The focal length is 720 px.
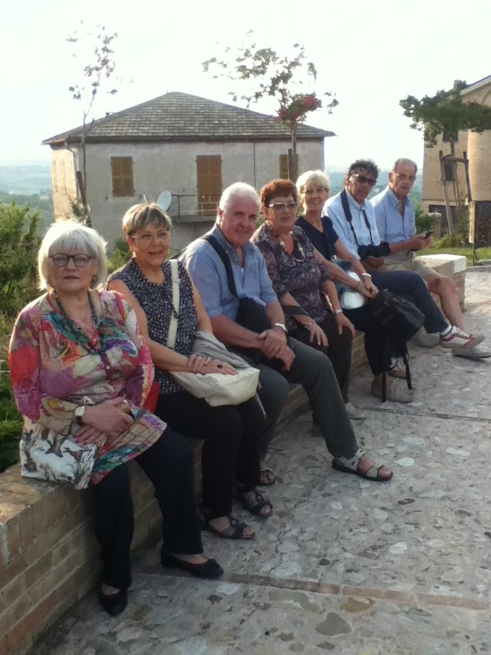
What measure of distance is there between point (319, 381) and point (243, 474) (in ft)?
2.41

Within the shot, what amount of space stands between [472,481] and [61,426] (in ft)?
7.97

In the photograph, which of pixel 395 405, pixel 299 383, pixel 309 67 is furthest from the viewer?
pixel 309 67

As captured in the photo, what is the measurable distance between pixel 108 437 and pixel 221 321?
134cm

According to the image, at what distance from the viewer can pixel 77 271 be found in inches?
116

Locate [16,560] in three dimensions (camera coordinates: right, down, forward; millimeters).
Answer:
(-824, 837, 2604)

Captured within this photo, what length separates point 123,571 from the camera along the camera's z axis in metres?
3.01

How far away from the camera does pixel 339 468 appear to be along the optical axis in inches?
168

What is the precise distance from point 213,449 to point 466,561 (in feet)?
4.13

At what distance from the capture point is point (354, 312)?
552 cm

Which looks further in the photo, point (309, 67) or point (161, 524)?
point (309, 67)

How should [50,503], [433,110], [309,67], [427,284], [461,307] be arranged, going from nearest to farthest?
1. [50,503]
2. [427,284]
3. [461,307]
4. [309,67]
5. [433,110]

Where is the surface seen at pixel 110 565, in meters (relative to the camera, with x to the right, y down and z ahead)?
(-0.56, 0.99, 3.01)

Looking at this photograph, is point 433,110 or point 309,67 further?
point 433,110

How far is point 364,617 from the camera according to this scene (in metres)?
2.89

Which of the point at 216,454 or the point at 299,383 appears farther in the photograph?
the point at 299,383

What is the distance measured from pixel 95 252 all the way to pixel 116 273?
0.55 m

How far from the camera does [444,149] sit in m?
40.1

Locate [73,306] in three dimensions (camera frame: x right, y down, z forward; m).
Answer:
(-0.72, -0.09, 3.03)

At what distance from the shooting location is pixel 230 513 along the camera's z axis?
363 centimetres

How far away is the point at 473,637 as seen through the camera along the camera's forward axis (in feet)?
8.98

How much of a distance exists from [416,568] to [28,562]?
5.50 feet

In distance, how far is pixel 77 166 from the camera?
2964 centimetres
